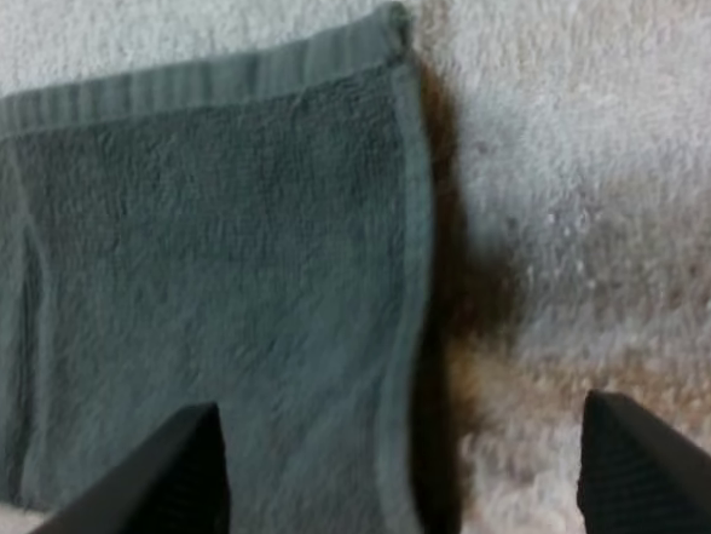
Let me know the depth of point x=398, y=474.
19.1 centimetres
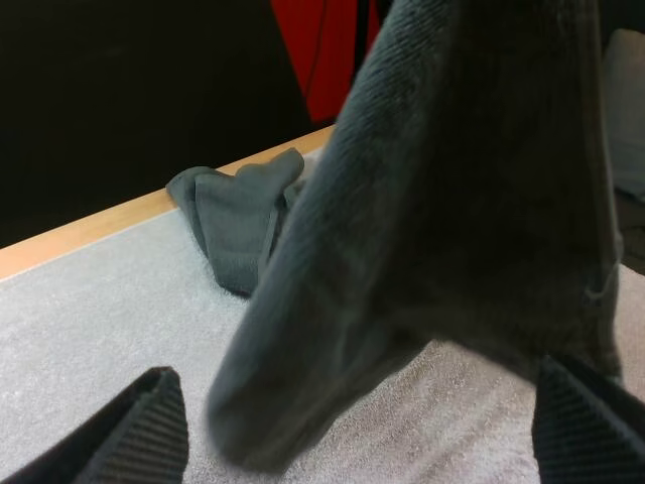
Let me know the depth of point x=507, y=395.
53.7 centimetres
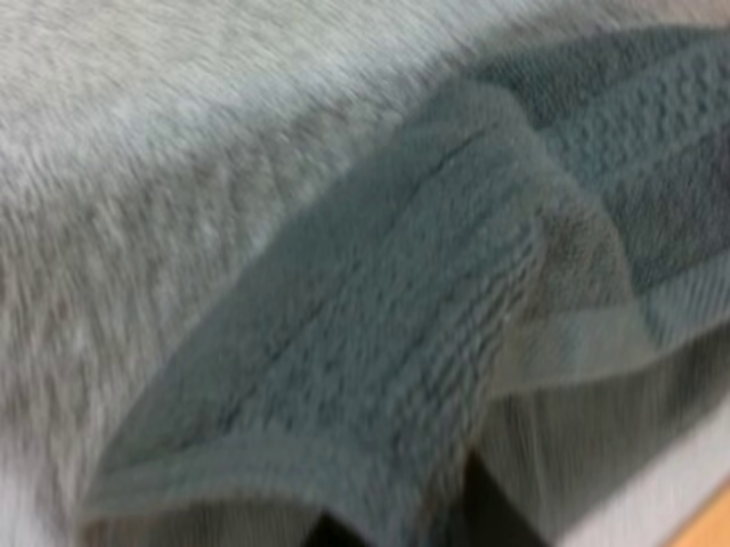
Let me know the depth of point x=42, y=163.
16.0 centimetres
